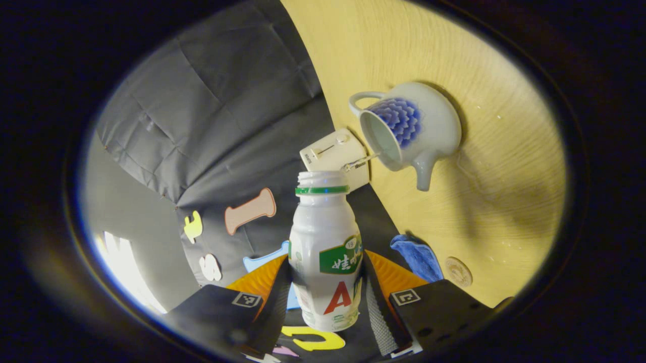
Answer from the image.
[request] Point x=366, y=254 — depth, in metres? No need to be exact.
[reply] roughly 0.12 metres
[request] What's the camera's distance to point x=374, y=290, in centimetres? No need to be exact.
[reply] roughly 8 centimetres
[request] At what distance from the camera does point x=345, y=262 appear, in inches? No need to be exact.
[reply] roughly 4 inches
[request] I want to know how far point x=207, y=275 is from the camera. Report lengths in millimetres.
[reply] roughly 681 millimetres
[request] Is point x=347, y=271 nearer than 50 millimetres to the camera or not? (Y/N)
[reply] N
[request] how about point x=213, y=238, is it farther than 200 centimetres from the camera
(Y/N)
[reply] N
